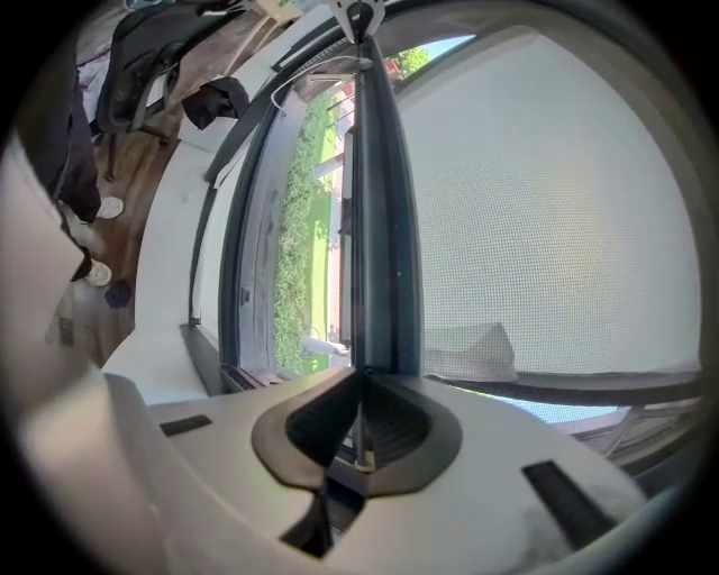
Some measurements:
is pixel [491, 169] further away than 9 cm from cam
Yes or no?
yes

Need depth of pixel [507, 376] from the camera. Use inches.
Looks like 6.7 in.

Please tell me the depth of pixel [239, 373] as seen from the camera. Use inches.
About 8.7 in.

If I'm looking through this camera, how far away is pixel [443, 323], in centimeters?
28.8 cm or so.

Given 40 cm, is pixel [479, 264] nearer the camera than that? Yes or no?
yes

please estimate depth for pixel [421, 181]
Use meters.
Roughly 0.339 m.

